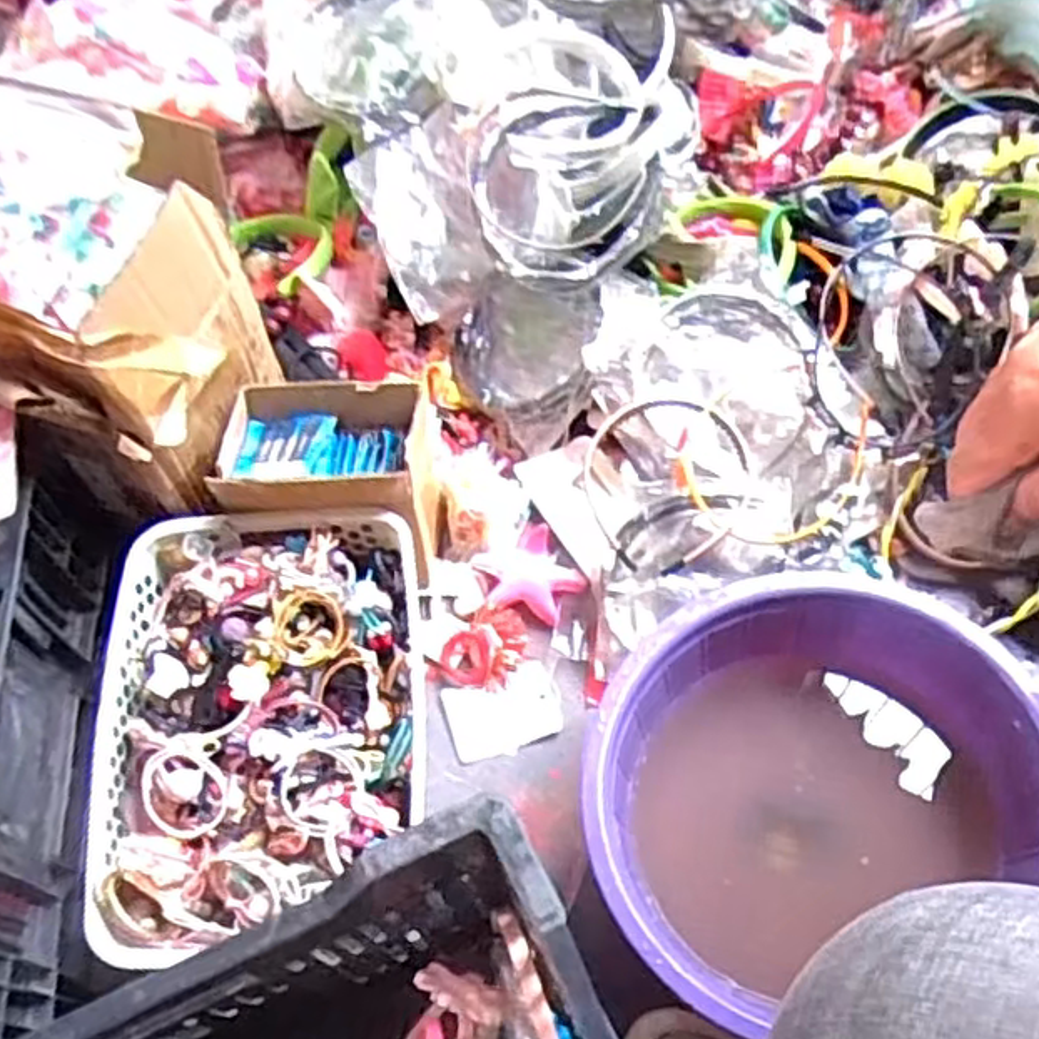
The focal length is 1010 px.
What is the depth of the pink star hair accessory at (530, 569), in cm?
75.8
